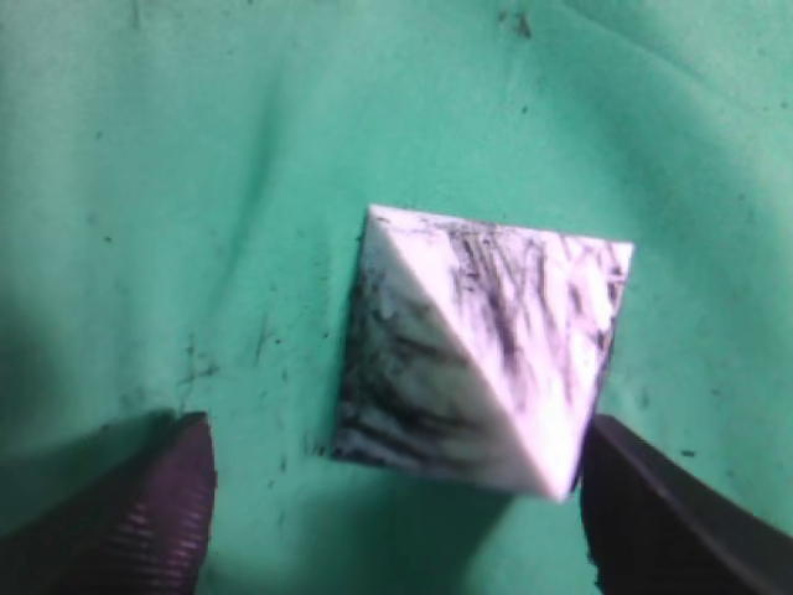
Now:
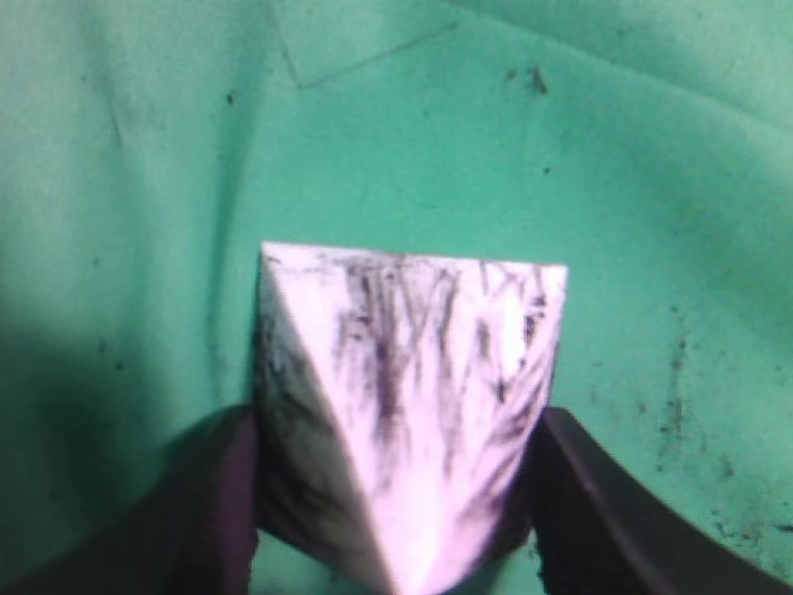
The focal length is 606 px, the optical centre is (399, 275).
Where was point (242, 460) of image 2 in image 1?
on the gripper
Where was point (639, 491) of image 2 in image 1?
on the gripper
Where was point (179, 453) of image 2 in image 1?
on the gripper
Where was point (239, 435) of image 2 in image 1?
on the gripper
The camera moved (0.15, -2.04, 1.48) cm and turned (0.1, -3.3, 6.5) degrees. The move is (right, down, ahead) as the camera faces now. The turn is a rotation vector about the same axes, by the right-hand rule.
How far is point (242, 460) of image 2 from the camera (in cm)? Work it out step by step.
In image 1: it moves with the camera, so can't triangulate
Depth ≈ 10.9 cm
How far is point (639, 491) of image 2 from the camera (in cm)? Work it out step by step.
In image 1: it moves with the camera, so can't triangulate
Depth ≈ 8.8 cm
